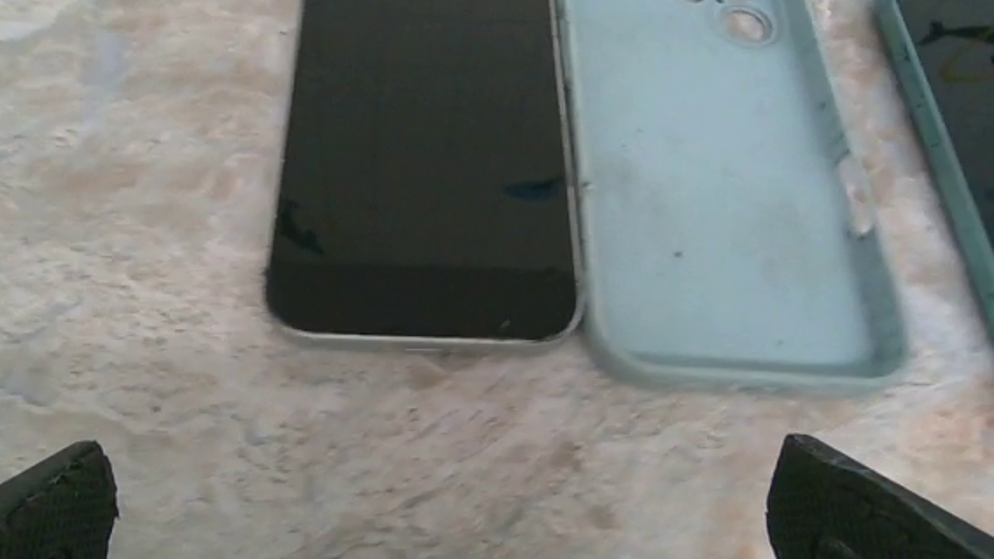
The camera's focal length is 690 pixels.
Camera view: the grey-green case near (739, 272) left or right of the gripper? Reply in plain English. To center on the grey-green case near (739, 272), the arm must translate right.
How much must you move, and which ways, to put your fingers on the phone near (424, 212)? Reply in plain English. In gripper coordinates, the offset from the fingertips to the phone near (424, 212) is 3mm left, 6mm up and 75mm forward.
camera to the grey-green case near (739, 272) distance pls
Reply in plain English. Along the camera's viewing axis, the grey-green case near (739, 272) is 163mm out.
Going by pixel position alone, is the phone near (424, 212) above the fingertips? Yes.
